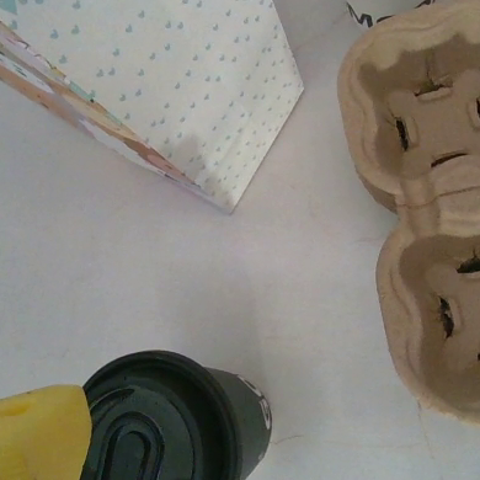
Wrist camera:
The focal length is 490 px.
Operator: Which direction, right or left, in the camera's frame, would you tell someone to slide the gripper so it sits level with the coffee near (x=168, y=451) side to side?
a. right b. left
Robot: b
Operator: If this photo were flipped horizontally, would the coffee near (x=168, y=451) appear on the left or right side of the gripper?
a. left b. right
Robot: b
